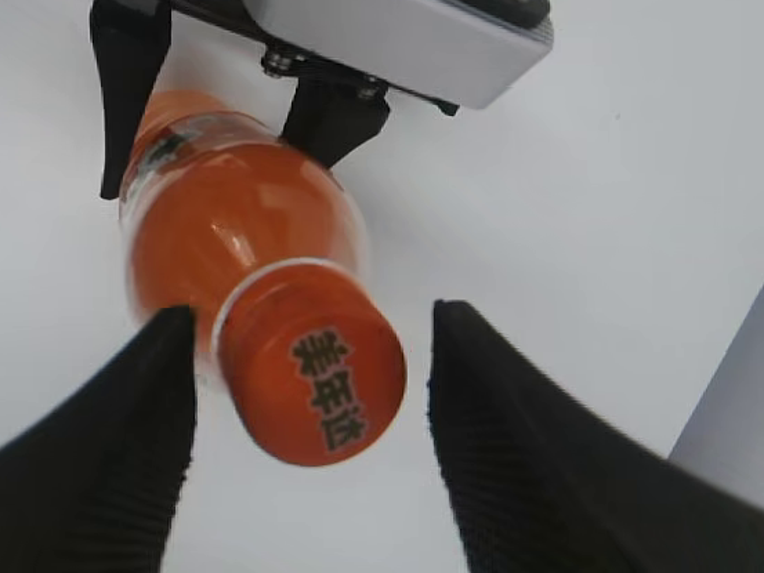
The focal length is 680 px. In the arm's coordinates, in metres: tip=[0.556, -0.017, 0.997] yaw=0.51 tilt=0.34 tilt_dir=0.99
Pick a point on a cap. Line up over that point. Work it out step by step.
Cap: pixel (315, 376)
Spot straight below the gripper: (318, 358)
Offset right in the picture ≈ -0.003 m
Offset up in the picture ≈ 0.002 m
Picture right, in the arm's axes = (cos(yaw), sin(yaw)) = (cos(0.51), sin(0.51)) = (0.873, 0.488)
Picture up, in the arm's axes = (-sin(yaw), cos(yaw)) = (-0.488, 0.873)
Move = offset right × picture right + offset up × picture up = -0.003 × (0.873, 0.488) + 0.002 × (-0.488, 0.873) = (-0.004, 0.000) m
Goal = tip + move = (0.556, -0.017) + (-0.004, 0.000) = (0.552, -0.017) m
Distance to move = √((-0.004)² + 0.000²) = 0.004 m
Lined up before the move (within 0.02 m)? 0.004 < 0.02, so yes
